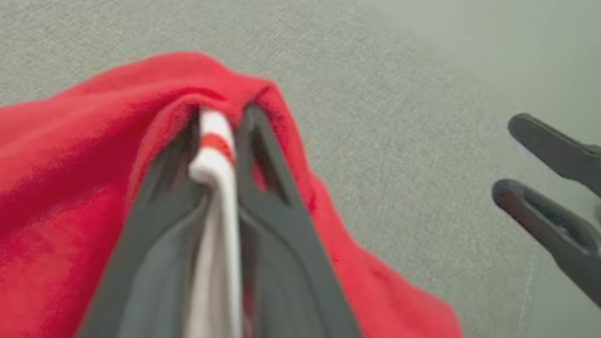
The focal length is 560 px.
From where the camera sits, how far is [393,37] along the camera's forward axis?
1.608 feet

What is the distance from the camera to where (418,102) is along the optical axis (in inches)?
17.55

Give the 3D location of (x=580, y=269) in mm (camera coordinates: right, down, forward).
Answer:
(81, 29, 185)

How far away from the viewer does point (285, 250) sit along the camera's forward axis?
0.08 meters

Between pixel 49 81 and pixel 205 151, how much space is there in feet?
0.85

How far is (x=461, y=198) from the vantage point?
1.328ft

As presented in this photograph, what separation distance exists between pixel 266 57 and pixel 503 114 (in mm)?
208

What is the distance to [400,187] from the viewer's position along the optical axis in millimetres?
383

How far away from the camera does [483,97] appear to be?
0.49m

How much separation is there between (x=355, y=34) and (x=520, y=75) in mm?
802

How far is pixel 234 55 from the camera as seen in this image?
387 mm

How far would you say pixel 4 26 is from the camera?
0.32m

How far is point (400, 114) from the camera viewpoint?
42.7 cm

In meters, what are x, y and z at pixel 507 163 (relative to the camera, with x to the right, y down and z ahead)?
(0.151, -0.006, 0.447)

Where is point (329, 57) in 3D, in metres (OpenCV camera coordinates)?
(0.022, -0.086, 0.432)
